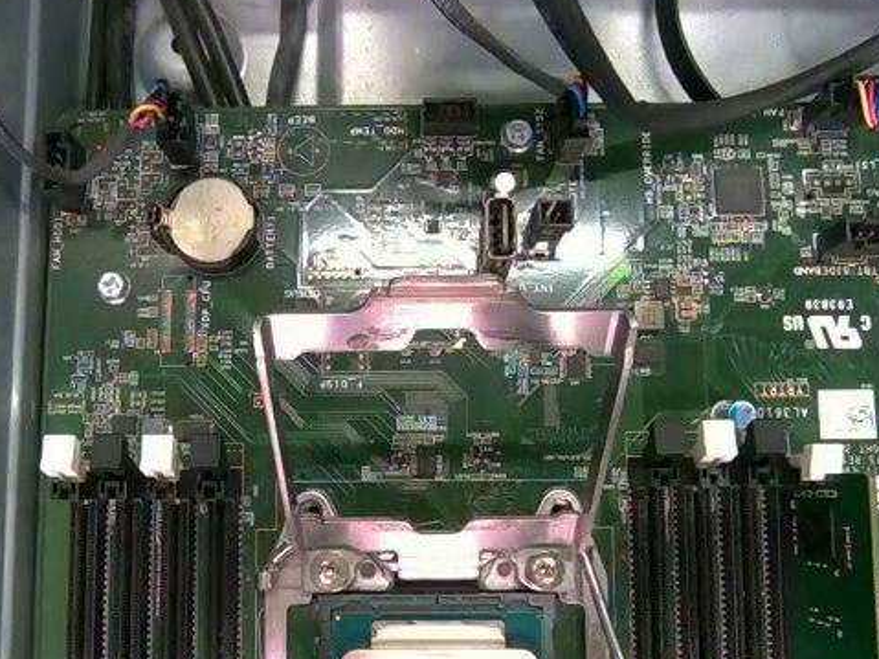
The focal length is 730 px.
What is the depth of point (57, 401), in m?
0.167
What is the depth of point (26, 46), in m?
0.165
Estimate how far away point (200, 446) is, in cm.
14.8
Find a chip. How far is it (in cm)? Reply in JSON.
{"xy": [738, 186], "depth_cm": 17.0}
